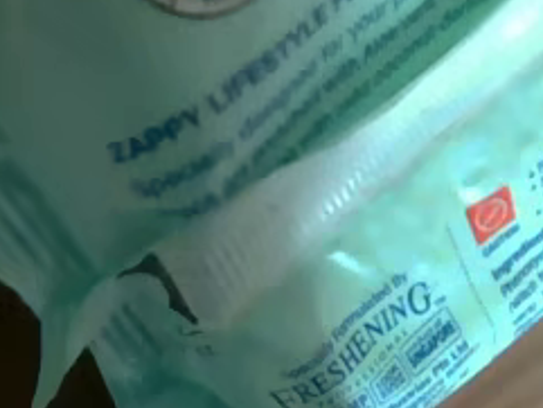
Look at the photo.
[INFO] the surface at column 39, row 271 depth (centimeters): 7.3
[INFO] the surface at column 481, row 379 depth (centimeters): 12.1
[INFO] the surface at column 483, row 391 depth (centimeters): 12.2
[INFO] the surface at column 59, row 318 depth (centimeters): 7.4
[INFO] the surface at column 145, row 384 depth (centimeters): 7.9
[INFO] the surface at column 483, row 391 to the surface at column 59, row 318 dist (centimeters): 7.7
